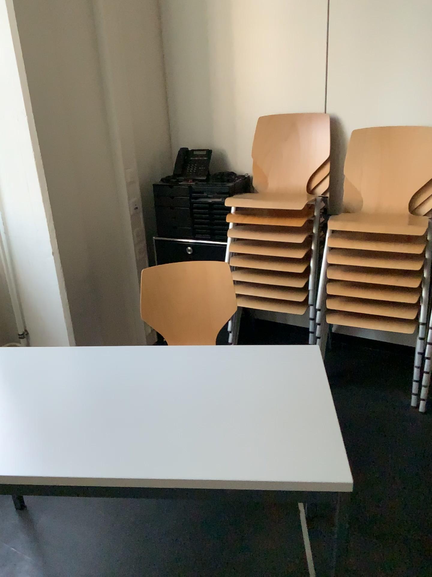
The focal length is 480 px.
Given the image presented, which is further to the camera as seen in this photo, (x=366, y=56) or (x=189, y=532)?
(x=366, y=56)

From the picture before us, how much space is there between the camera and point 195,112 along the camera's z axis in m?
2.94

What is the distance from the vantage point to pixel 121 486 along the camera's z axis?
109 centimetres

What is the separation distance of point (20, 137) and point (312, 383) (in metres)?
1.76

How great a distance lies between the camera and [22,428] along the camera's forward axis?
125cm

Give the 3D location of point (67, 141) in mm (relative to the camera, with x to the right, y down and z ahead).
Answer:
(-728, -690, 2359)

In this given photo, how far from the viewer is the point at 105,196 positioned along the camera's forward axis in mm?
2697

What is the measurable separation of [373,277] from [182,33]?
71.3 inches

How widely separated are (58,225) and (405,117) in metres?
1.81

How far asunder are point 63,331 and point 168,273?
78cm

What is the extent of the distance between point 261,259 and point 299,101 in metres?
0.90

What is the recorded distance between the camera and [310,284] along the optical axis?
8.02ft

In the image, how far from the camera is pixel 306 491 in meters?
1.04

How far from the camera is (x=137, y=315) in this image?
3.16 m

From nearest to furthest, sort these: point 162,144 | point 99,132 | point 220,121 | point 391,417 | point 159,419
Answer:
point 159,419, point 391,417, point 99,132, point 220,121, point 162,144

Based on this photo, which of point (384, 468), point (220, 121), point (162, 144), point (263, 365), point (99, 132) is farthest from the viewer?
point (162, 144)

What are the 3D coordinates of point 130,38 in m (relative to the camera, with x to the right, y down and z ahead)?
(-0.46, -1.32, 2.60)

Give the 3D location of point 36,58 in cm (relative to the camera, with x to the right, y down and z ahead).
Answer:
(-80, -99, 213)

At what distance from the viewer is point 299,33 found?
2.52m

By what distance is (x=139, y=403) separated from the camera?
133 cm

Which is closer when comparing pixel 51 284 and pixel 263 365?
pixel 263 365

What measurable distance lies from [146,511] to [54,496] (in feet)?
1.26

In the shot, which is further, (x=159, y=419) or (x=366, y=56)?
(x=366, y=56)
